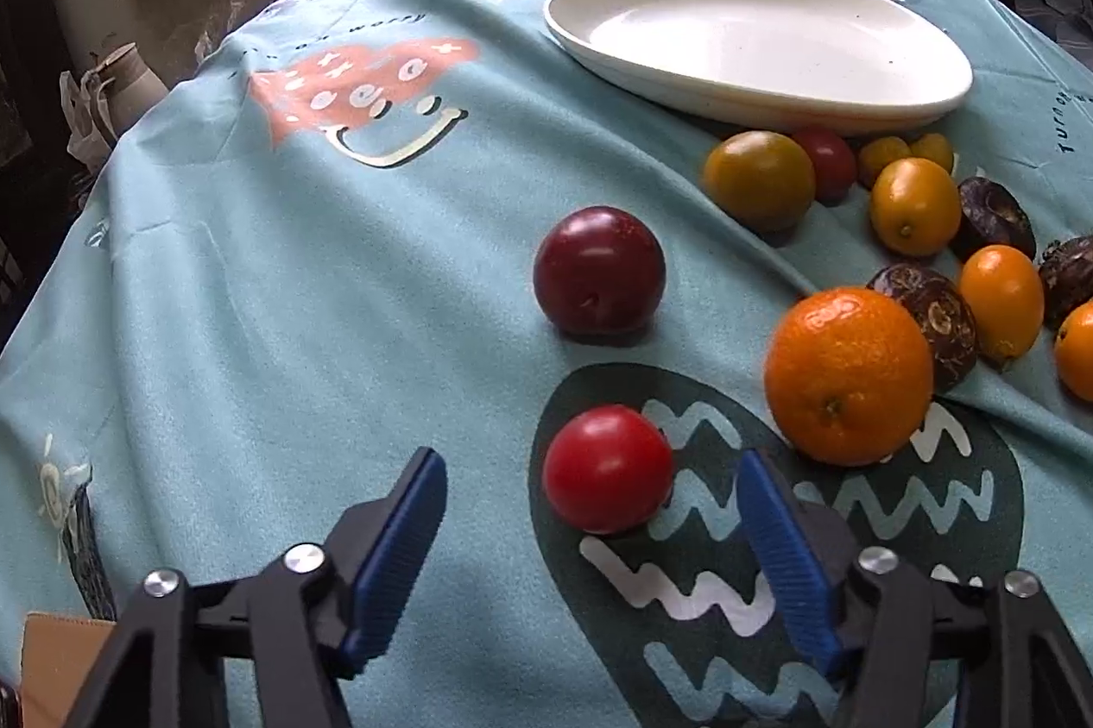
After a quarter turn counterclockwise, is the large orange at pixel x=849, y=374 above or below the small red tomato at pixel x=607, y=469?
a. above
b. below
a
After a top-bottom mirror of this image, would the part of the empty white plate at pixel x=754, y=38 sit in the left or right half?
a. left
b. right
b
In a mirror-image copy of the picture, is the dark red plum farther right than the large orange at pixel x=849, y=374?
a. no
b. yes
b
